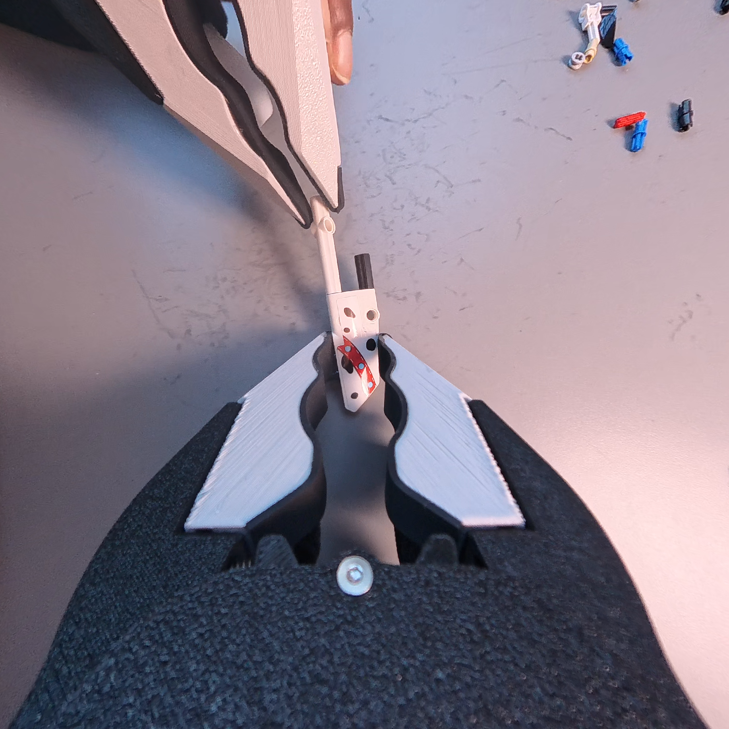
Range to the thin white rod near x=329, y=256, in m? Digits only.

0.14

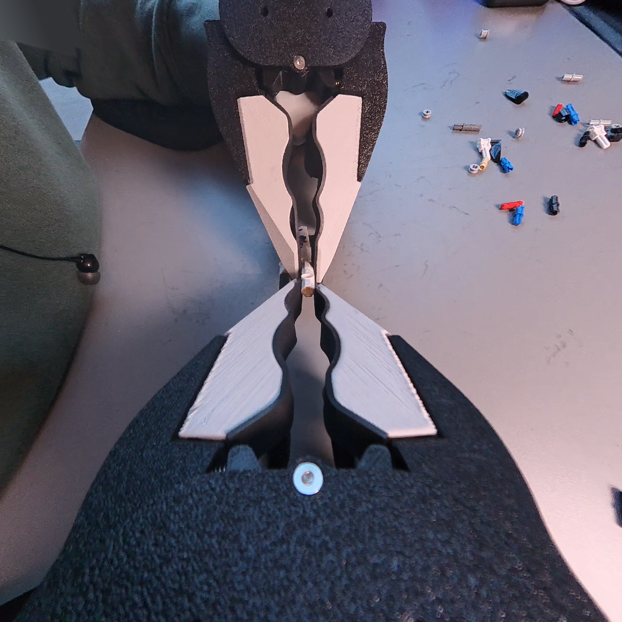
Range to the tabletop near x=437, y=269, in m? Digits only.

0.19

